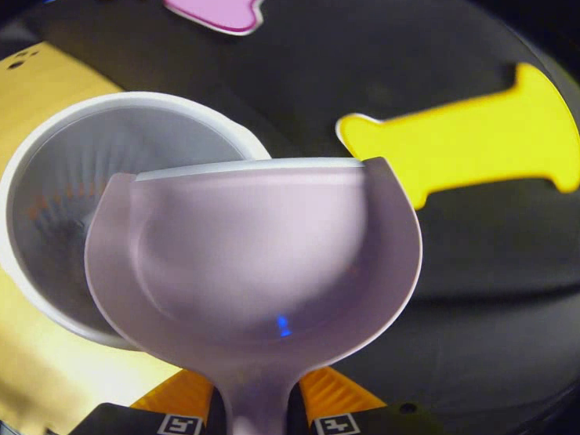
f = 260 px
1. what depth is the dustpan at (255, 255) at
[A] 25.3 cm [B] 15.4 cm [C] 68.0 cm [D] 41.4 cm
[B]
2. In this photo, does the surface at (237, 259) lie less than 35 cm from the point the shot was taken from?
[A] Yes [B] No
[A]
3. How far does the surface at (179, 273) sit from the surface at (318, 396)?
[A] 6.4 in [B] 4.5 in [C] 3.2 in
[B]
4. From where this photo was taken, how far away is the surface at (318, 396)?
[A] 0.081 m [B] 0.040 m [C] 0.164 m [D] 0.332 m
[A]
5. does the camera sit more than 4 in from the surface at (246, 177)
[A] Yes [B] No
[A]
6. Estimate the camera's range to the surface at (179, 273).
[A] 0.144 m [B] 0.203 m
[A]
